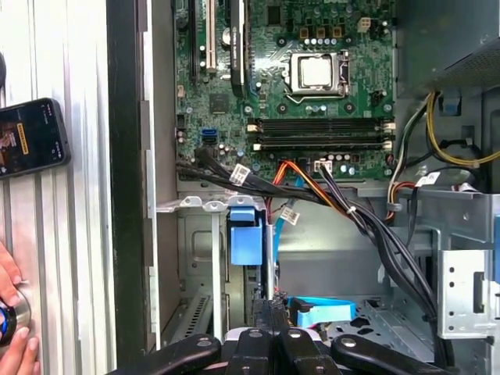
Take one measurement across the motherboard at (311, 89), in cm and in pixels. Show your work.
True size ≈ 24.3 cm
Opposite edges: (176, 89), (392, 89)
Apparent size = 392 - 176 = 216 px
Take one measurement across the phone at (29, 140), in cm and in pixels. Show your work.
True size ≈ 8.0 cm
Opposite edges: (21, 104), (36, 171)
Apparent size = √((36 - 21)² + (171 - 104)²) = 69 px
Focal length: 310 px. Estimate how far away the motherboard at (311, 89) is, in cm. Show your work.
Depth = focal length · true size / apparent size = 310 · 24.3 / 216 = 34.9 cm
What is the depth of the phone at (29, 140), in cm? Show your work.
Depth = focal length · true size / apparent size = 310 · 8.0 / 69 = 35.9 cm
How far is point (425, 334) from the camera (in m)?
0.29
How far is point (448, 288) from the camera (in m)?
0.21
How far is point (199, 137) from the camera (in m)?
0.35
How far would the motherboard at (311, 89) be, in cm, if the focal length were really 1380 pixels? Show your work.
Depth = focal length · true size / apparent size = 1380 · 24.3 / 216 = 155.2 cm
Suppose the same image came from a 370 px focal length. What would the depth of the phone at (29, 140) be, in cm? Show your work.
Depth = focal length · true size / apparent size = 370 · 8.0 / 69 = 42.9 cm
